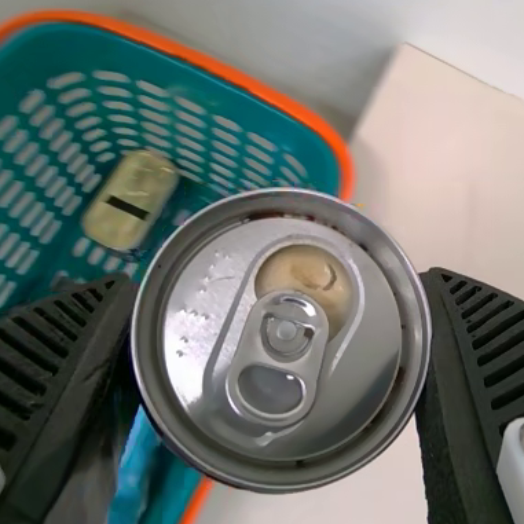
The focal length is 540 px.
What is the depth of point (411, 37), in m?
0.48
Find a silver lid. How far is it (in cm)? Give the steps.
Location: (278, 388)
Edge pixels: (281, 190), (281, 490)
Size in the image = 490 - 190 = 300 px
Actual size ≈ 5.7 cm
Depth = focal length * actual size / size in the image = 540 * 5.7 / 300 = 10.3 cm
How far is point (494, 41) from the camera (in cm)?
44.5
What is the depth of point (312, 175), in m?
0.42
